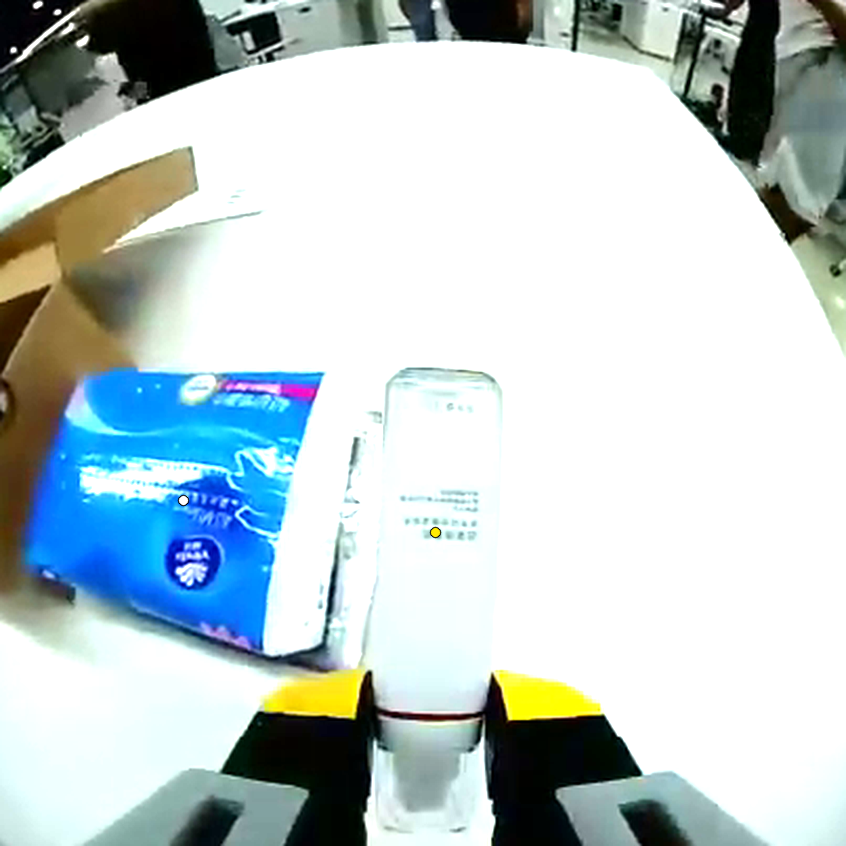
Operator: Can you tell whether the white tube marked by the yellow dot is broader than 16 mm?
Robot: yes
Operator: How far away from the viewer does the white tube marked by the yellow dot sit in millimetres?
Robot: 98
